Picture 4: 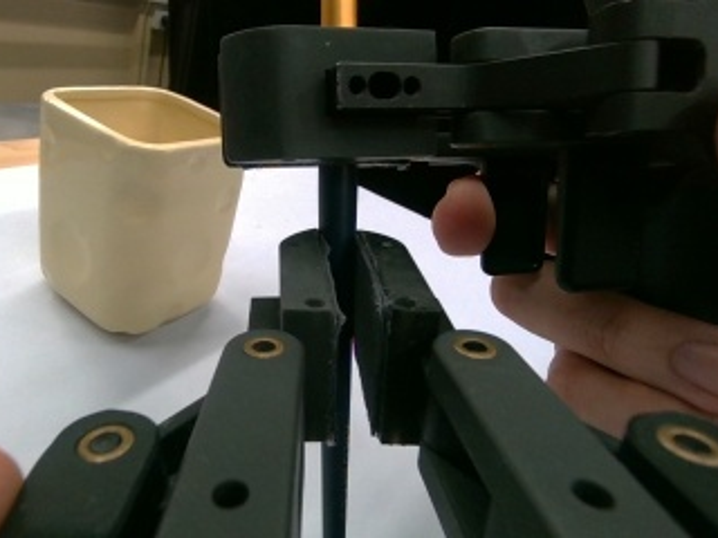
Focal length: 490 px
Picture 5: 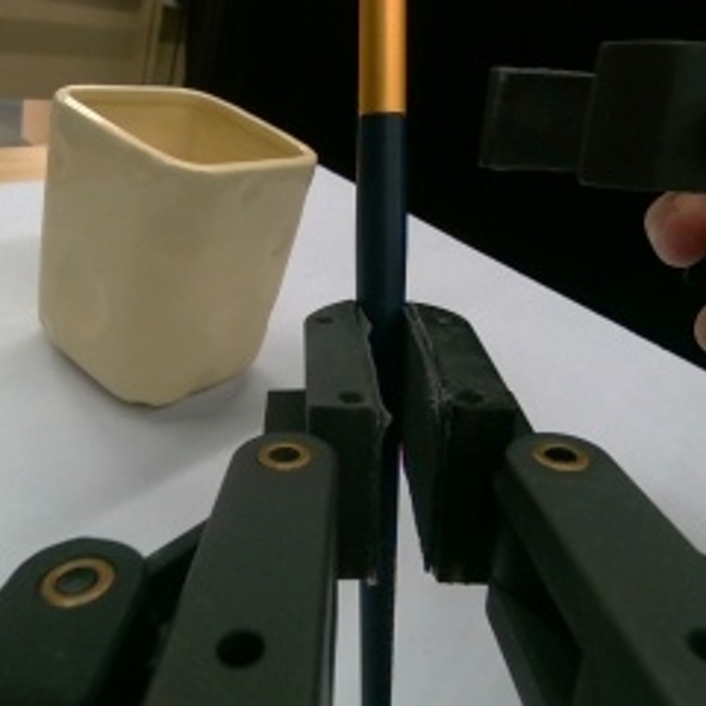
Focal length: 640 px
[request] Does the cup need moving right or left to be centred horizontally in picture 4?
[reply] right
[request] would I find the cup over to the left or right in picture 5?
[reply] left
